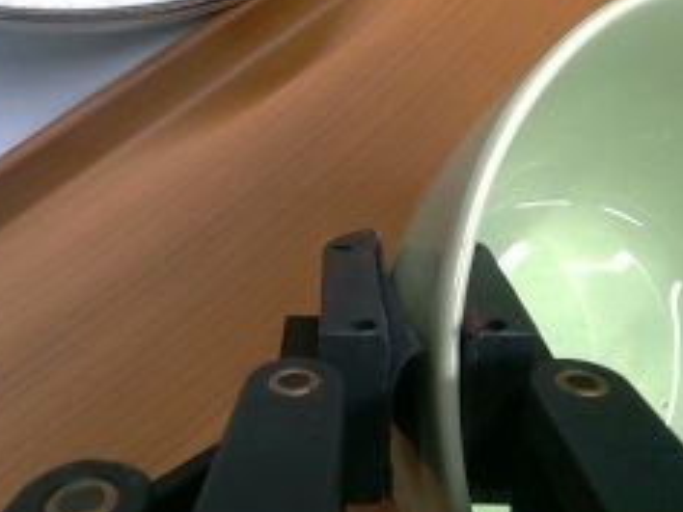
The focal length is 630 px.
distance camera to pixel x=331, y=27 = 16.4 centimetres
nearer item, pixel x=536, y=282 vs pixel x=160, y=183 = pixel x=160, y=183
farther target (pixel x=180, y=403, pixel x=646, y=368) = pixel x=646, y=368
